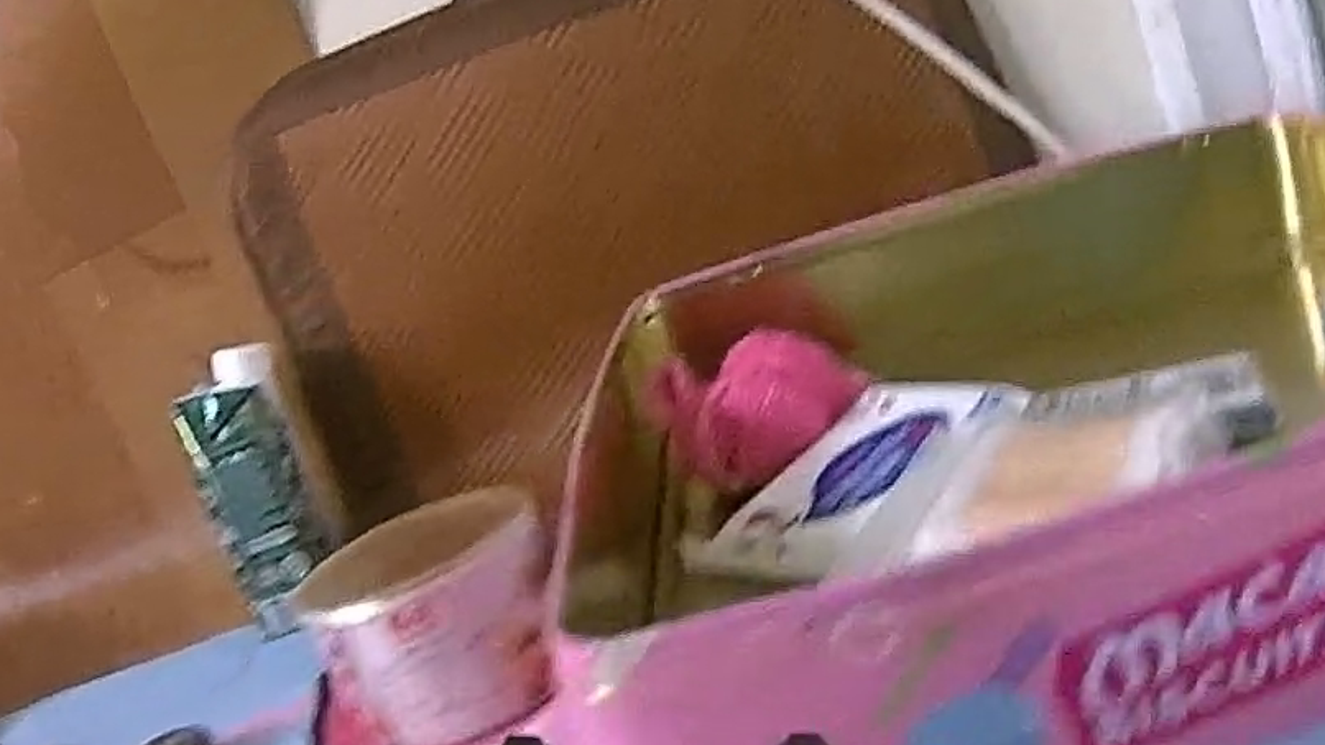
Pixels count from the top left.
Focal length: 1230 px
Is the pink tin box seen at (1260,635)'s pixel x-coordinate greater than half the image width?
=> yes
Pushing the pink tin box seen at (1260,635) from its left side in the image, would it travel toward the edge or the middle of the photo?
=> the edge
